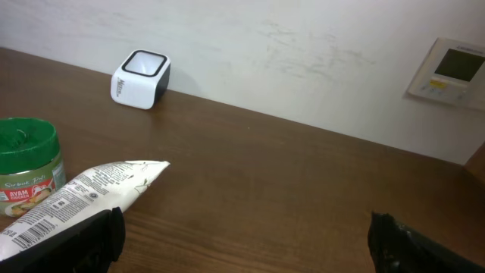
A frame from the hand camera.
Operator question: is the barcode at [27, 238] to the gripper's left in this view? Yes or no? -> Yes.
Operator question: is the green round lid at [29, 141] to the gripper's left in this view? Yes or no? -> Yes.
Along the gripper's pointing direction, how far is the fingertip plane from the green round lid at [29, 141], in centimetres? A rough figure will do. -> 14 centimetres or so.
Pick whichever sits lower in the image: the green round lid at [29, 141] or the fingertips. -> In the image, the fingertips appear lower than the green round lid at [29, 141].
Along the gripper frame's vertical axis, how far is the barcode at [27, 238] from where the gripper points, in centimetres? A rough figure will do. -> It's 8 centimetres down.
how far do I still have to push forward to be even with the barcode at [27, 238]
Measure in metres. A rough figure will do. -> 0.07 metres.
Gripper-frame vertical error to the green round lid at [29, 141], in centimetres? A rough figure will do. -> The gripper should go 3 centimetres down.
